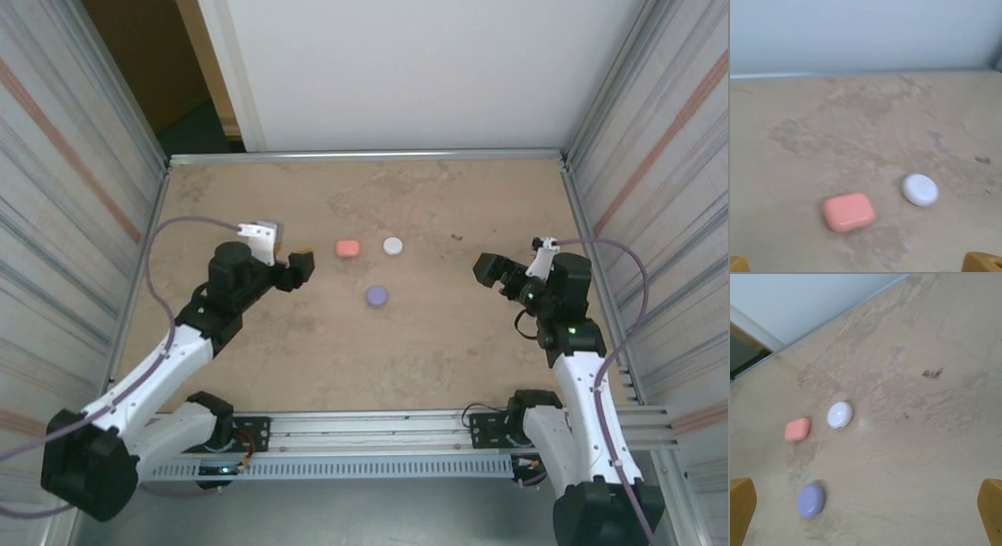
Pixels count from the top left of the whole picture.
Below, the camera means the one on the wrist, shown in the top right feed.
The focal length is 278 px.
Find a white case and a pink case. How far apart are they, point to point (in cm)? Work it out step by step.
White case: pixel (919, 189), depth ~ 37.8 cm
Pink case: pixel (848, 211), depth ~ 33.2 cm
Offset in the image plane ~ 9.9 cm
Depth offset = 37.8 - 33.2 = 4.6 cm
Total distance = sqrt(offset in the image plane**2 + depth offset**2) = sqrt(9.9**2 + 4.6**2) = 10.9 cm
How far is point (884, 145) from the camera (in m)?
0.454
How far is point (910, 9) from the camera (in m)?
0.624
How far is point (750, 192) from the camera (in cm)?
34.3
